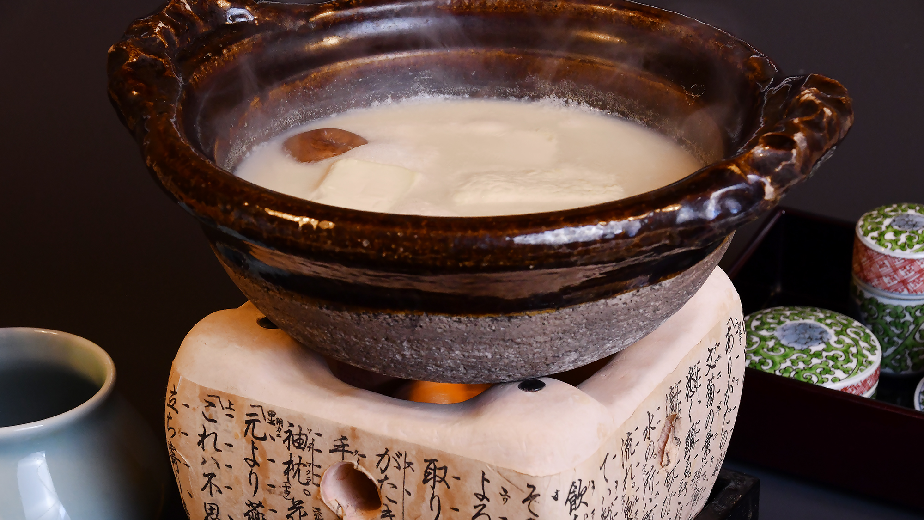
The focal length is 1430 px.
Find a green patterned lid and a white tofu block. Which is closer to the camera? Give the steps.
Green patterned lid: pixel (811, 346), depth ≈ 64.2 cm
White tofu block: pixel (537, 189), depth ≈ 48.9 cm
Comparison: 48.9 < 64.2
Closer: white tofu block
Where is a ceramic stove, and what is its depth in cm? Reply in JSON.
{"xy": [455, 449], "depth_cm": 46.0}
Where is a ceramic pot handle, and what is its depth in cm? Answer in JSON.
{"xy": [795, 132], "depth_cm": 42.8}
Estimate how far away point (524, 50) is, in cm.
57.1
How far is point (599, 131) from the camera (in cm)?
55.3
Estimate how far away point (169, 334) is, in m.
0.76
